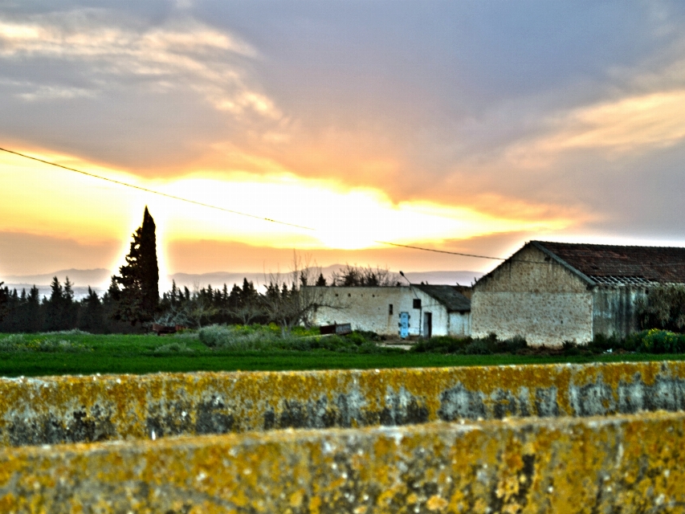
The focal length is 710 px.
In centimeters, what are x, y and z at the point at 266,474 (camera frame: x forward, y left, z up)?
(274, 29, -84)

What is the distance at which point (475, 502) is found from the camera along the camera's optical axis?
3.00m

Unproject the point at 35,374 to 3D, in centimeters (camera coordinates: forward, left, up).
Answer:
(1545, 671, -258)

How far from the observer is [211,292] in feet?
252

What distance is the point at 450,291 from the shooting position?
5024 centimetres

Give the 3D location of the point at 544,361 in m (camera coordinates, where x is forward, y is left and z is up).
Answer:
(21.04, -5.97, -3.09)

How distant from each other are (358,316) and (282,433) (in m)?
48.7

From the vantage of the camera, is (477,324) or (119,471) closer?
(119,471)

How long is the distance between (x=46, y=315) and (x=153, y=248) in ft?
75.4

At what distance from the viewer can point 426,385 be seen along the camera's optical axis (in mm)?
5756

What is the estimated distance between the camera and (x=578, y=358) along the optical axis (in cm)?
2355

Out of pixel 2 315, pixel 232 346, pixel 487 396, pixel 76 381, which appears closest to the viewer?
pixel 76 381

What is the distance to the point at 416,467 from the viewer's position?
292 centimetres

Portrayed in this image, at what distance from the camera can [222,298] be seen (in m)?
77.7

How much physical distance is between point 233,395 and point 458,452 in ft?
8.83

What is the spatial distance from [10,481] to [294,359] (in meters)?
19.1

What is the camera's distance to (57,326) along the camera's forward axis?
229 feet

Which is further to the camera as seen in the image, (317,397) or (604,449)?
(317,397)

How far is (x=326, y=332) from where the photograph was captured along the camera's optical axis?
1745 inches

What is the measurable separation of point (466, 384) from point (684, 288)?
2913 centimetres

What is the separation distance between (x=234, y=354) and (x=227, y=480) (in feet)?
71.9

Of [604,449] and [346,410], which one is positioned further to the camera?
[346,410]

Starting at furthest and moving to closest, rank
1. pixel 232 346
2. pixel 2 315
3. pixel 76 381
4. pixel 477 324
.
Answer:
1. pixel 2 315
2. pixel 477 324
3. pixel 232 346
4. pixel 76 381
